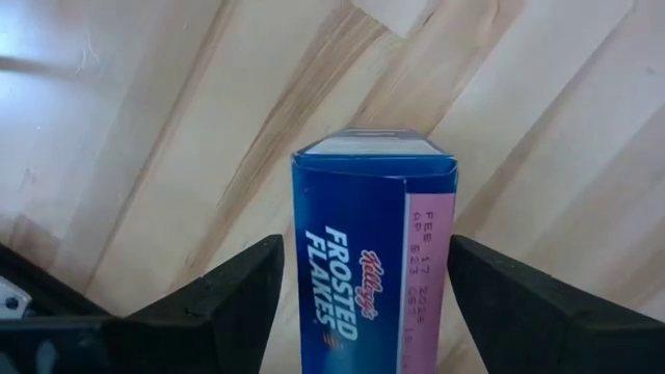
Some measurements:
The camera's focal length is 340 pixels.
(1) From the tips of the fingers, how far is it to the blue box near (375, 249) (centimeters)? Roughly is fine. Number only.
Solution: 2
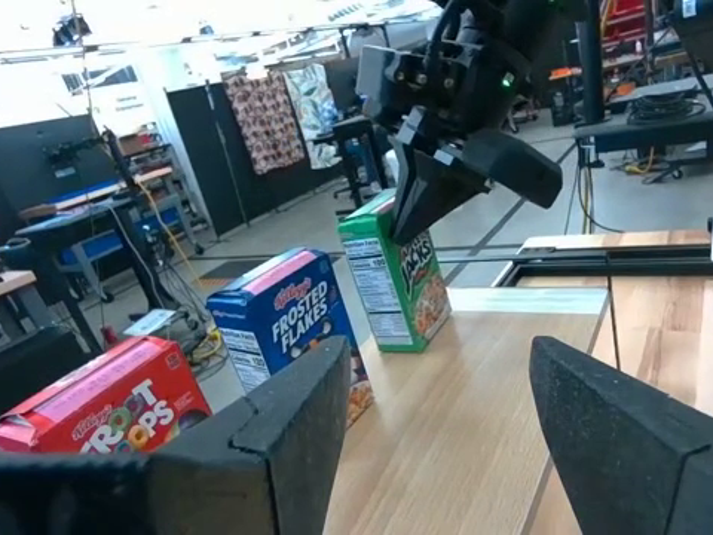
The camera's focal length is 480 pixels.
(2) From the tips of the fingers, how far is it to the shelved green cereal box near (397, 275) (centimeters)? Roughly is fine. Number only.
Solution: 27
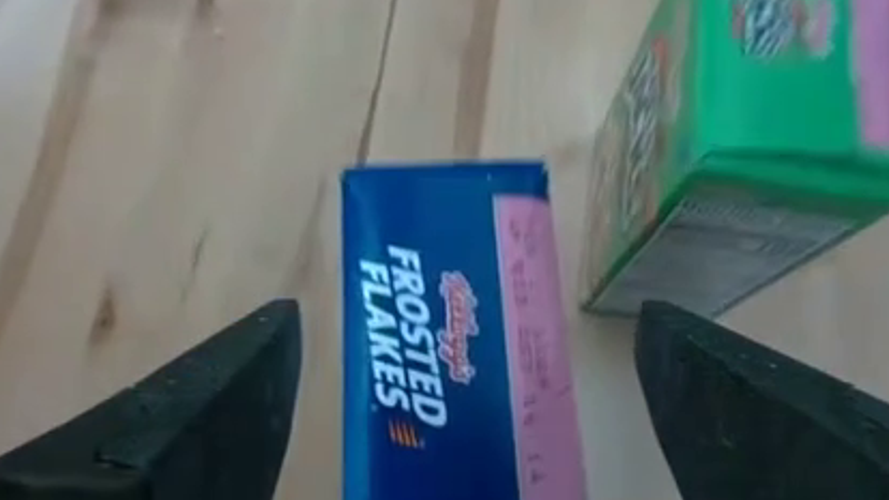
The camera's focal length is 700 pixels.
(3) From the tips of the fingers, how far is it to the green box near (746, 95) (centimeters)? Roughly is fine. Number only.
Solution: 8
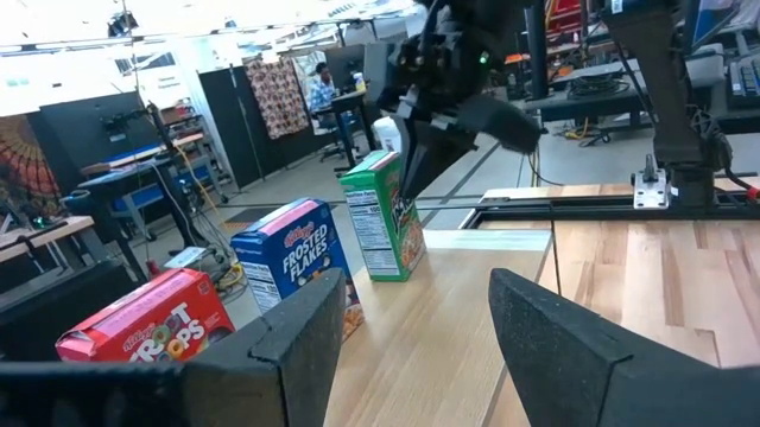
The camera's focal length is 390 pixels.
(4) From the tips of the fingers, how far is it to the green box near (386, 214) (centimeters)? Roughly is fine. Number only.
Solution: 27
